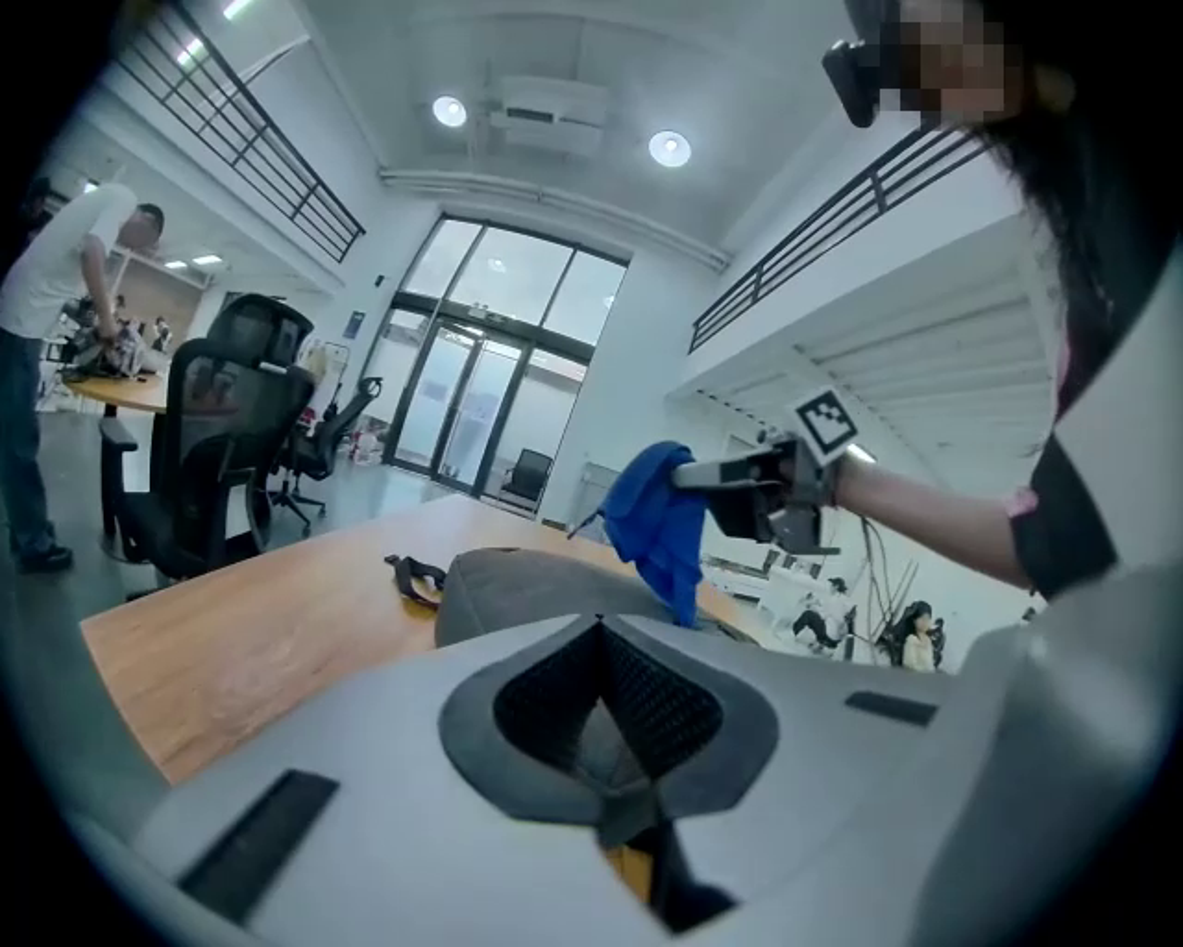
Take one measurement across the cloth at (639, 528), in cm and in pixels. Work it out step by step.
True size ≈ 9.8 cm
Opposite edges: (605, 525), (700, 535)
Apparent size = √((700 − 605)² + (535 − 525)²) = 96 px
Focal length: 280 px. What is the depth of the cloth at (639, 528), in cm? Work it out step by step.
Depth = focal length × true size / apparent size = 280 × 9.8 / 96 = 28.6 cm
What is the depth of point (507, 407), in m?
4.011
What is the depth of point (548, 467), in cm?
390.3
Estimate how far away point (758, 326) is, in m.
1.955
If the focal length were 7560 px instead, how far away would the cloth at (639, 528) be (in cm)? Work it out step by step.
Depth = focal length × true size / apparent size = 7560 × 9.8 / 96 = 771.8 cm
